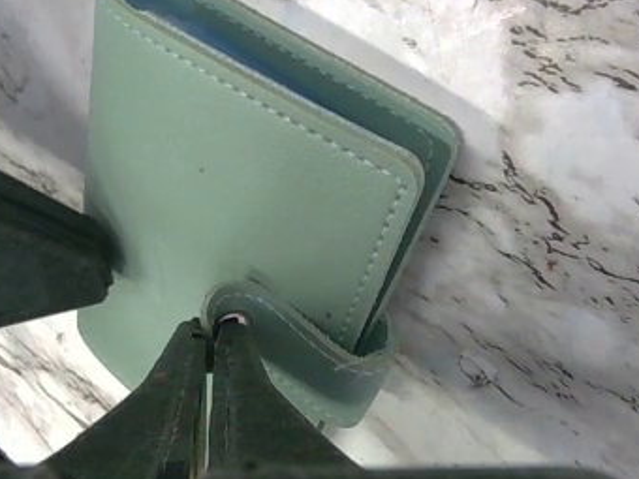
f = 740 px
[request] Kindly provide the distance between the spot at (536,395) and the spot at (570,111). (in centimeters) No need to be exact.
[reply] 5 cm.
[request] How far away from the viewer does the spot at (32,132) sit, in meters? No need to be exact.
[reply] 0.19 m.
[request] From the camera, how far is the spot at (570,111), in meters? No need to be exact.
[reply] 0.11 m.
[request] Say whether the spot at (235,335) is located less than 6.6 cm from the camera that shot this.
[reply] No.
